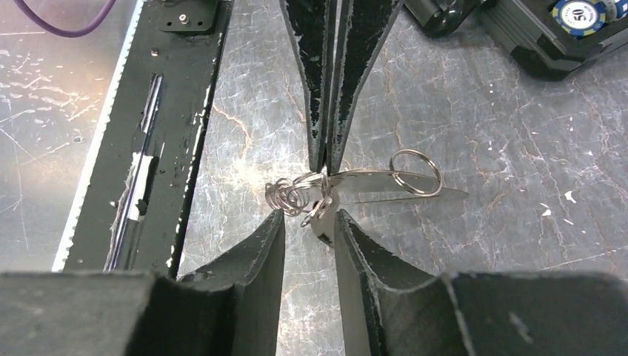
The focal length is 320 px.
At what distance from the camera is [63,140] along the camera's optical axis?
1.189 ft

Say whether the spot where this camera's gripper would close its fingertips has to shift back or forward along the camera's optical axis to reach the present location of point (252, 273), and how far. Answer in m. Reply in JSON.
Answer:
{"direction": "back", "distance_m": 0.073}

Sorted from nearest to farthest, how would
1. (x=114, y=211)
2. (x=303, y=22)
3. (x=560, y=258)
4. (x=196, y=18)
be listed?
(x=303, y=22)
(x=560, y=258)
(x=114, y=211)
(x=196, y=18)

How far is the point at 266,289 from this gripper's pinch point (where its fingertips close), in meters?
0.063

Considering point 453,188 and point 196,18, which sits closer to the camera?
point 453,188

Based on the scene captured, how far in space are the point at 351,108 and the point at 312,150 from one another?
2.4 cm

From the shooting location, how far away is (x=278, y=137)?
13.01 inches

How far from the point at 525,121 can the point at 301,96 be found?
0.219 m

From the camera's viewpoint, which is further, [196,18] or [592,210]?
[196,18]

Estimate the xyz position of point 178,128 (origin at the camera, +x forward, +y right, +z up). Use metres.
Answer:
(0.349, -0.147, 0.055)

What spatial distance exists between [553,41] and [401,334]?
309 millimetres

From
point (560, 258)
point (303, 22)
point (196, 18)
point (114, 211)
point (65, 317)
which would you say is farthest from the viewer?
point (196, 18)

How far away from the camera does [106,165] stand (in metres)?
0.345

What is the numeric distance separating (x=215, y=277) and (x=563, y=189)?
1.046 ft

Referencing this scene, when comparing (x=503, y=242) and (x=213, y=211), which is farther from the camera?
(x=213, y=211)

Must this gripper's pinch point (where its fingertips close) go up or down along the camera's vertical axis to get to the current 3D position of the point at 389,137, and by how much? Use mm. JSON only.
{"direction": "up", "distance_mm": 57}

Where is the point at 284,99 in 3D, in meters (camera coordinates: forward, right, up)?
(0.342, -0.030, 0.085)

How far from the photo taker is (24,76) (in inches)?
15.64

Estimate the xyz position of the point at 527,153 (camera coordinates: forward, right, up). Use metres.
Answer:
(0.292, 0.198, 0.024)

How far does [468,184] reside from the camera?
29.1 cm

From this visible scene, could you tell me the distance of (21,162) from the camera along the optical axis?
36.1 cm

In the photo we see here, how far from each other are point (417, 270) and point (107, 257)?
333 mm

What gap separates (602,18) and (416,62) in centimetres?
14.9

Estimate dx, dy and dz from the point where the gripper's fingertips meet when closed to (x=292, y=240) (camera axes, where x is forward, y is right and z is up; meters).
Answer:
(0.149, -0.017, -0.040)

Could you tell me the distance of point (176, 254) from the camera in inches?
12.22

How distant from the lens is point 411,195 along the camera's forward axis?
0.968ft

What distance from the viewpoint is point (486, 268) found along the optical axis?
0.270m
